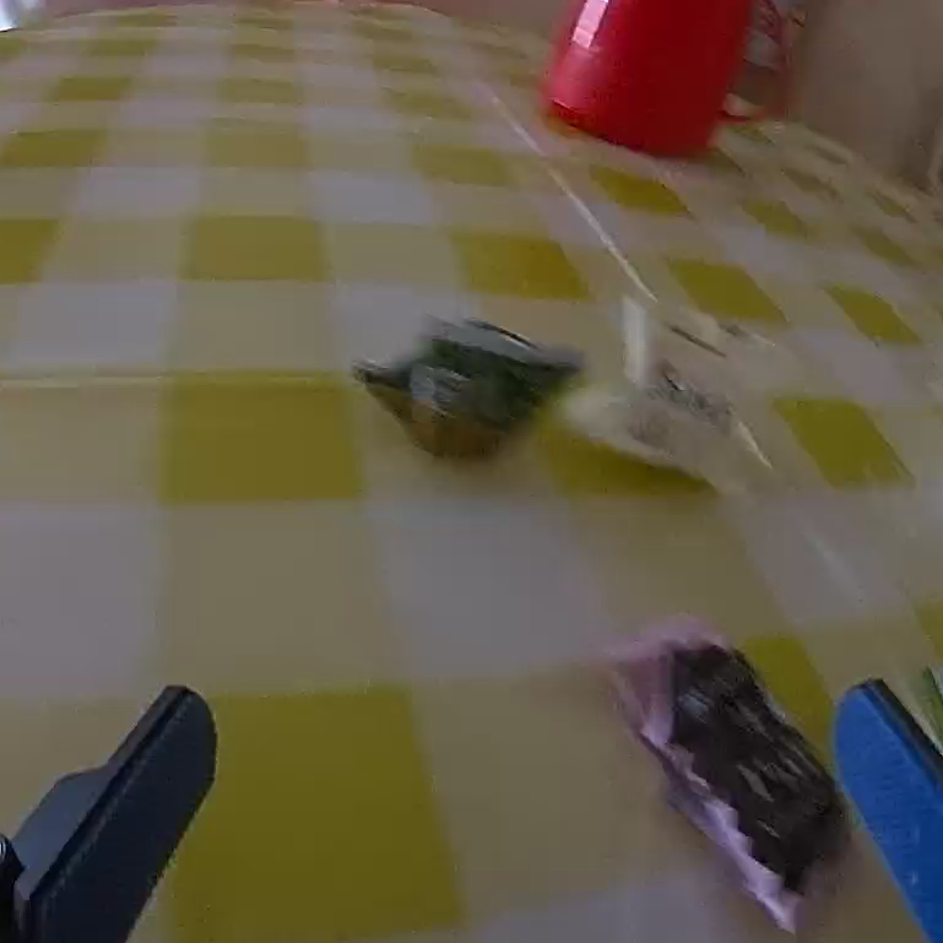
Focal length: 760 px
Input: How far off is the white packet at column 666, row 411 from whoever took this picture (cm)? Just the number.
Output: 21.8
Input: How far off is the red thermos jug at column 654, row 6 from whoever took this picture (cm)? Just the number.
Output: 44.0
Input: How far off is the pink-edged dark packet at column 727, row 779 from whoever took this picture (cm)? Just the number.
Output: 14.6
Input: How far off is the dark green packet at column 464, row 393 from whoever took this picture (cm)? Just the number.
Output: 19.4
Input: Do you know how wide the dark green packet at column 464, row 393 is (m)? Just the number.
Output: 0.040
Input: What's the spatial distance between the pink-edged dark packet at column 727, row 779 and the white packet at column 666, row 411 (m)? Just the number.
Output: 0.110
